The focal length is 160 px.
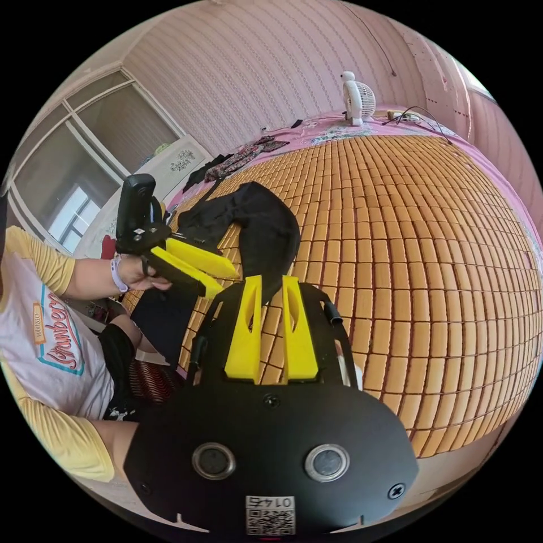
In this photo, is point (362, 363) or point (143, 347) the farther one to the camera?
point (143, 347)

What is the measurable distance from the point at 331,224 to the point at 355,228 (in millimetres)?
44

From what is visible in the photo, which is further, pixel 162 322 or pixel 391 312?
pixel 162 322

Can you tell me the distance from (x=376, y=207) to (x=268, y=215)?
0.223 metres

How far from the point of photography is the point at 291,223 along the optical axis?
293mm

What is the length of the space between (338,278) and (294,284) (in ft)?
0.408

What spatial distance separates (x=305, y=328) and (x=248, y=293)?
0.135 feet

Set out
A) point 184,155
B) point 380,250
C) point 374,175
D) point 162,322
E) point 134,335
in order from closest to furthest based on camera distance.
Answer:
point 380,250
point 374,175
point 162,322
point 134,335
point 184,155

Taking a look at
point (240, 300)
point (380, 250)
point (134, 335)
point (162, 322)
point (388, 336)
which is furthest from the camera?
point (134, 335)

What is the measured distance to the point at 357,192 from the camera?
265 millimetres

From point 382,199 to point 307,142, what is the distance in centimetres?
55.7

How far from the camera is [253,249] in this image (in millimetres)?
307

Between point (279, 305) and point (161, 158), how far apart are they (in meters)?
1.875

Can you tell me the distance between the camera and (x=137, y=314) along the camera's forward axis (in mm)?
470

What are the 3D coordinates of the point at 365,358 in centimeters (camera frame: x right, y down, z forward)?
(10.2, 8.7, 13.9)

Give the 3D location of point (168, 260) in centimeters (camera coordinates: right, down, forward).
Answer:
(-9.7, -1.5, 13.6)

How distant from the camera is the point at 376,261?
0.186 m

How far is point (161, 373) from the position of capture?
1.450ft

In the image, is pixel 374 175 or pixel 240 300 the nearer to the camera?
pixel 240 300

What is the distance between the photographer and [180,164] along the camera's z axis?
1.287 m

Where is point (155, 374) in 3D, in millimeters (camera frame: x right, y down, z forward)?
(-398, 345, 411)

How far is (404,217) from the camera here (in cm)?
19.1

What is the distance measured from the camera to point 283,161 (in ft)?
1.697
